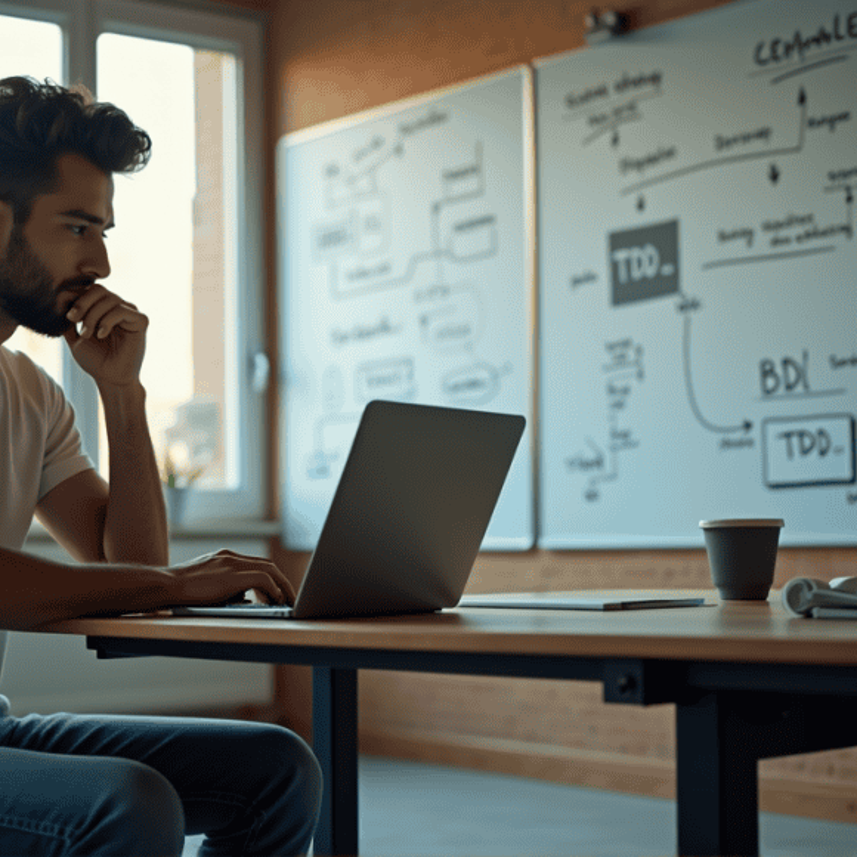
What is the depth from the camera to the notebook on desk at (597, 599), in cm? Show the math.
Edges: (459, 600), (705, 600)
Actual size parallel to the image plane ≈ 27.7 cm
Size in the image = 705 - 459 = 246 px
Focal length ≈ 1450 px
Depth = focal length × actual size / size in the image = 1450 × 27.7 / 246 = 163.3 cm
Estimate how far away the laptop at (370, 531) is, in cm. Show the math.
Edges: (174, 612), (523, 418)
Actual size parallel to the image plane ≈ 39.2 cm
Size in the image = √((523 - 174)² + (612 - 418)²) = 399 px
Depth = focal length × actual size / size in the image = 1450 × 39.2 / 399 = 142.5 cm
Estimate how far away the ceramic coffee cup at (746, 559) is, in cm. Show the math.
Edges: (699, 525), (783, 525)
Actual size parallel to the image plane ≈ 9.7 cm
Size in the image = 783 - 699 = 84 px
Depth = focal length × actual size / size in the image = 1450 × 9.7 / 84 = 167.4 cm
